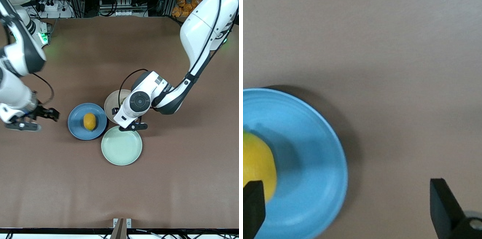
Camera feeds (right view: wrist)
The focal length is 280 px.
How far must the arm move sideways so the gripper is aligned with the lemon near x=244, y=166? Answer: 11.6 cm to the left.
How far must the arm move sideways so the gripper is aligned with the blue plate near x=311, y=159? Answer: 5.3 cm to the left.
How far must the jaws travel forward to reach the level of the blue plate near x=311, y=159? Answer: 16.4 cm.
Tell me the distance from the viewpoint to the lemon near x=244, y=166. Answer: 29.3 cm.
